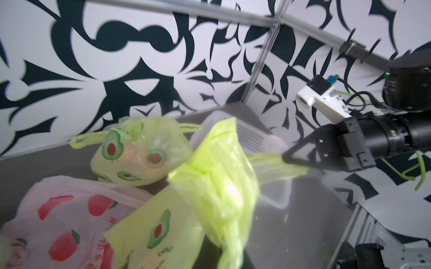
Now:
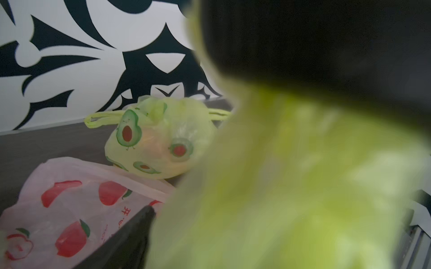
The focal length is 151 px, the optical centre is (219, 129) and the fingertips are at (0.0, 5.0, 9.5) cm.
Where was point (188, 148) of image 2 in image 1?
[162, 156]
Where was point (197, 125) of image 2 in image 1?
[169, 137]
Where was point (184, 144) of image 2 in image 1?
[159, 153]
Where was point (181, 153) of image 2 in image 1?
[157, 161]
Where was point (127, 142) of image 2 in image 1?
[111, 156]
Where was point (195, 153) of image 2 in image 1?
[169, 160]
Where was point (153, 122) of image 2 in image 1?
[132, 138]
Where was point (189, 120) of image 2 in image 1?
[162, 134]
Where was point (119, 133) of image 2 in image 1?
[104, 149]
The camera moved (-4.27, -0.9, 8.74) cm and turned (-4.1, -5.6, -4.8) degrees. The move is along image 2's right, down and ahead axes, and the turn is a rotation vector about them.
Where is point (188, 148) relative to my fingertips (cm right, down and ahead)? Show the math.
Same point in image 1: (162, 156)
Lens distortion: small, but non-square pixels can throw off triangulation
Estimated depth ≈ 27.8 cm
Right of the camera ≈ -5.8 cm
Down from the camera ≈ 3.2 cm
Offset = (right, down, depth) - fingertips = (-5.8, 3.2, 27.8) - (0.0, 5.0, 9.5) = (-5.8, -1.8, 18.3) cm
If I closed now, would that point be between the fingertips? no
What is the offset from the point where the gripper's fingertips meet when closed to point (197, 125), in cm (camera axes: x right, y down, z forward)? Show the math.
Same point in image 1: (169, 137)
Lens distortion: small, but non-square pixels can throw off triangulation
Estimated depth ≈ 29.9 cm
Right of the camera = (x - centre x) × depth / focal length = (197 - 219) × 29.9 / 151 = -4.4 cm
Down from the camera = (y - centre y) × depth / focal length = (125 - 129) × 29.9 / 151 = -0.8 cm
Offset = (right, down, depth) - fingertips = (-4.4, -0.8, 29.9) - (0.0, 5.0, 9.5) = (-4.4, -5.8, 20.4) cm
If I closed now, would that point be between the fingertips? no
